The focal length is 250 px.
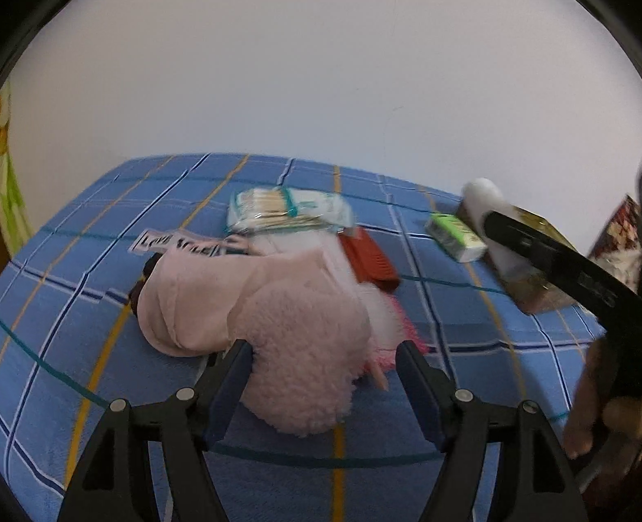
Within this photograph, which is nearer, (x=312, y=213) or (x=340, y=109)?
(x=312, y=213)

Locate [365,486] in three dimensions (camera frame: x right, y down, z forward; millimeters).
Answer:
(23, 115, 89)

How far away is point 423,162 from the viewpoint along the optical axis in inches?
15.97

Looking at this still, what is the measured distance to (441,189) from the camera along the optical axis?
0.432m

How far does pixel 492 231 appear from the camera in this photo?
13.3 centimetres

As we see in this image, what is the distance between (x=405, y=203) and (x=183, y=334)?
1.074 ft

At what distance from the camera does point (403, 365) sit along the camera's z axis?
0.094 meters

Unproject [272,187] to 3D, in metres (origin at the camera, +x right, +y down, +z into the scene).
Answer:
(-0.065, -0.099, 0.327)

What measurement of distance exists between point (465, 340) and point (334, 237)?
144 mm

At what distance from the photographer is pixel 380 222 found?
29.5 centimetres

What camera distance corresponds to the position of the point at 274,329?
4.31 inches

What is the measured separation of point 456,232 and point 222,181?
0.309m

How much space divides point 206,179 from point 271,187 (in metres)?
0.100

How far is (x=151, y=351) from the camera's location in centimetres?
13.0

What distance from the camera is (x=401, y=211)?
12.95 inches

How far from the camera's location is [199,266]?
0.149m

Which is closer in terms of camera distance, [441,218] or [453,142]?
[441,218]

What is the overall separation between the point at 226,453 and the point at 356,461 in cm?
6.8

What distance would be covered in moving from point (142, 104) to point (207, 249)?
1.324 ft

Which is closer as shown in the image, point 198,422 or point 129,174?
point 198,422

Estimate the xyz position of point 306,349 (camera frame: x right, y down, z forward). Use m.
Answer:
(-0.006, 0.039, 0.105)

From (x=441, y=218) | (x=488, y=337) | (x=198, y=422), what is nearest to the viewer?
(x=198, y=422)

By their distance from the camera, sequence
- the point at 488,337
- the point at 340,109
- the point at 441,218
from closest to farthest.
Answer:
the point at 488,337
the point at 441,218
the point at 340,109
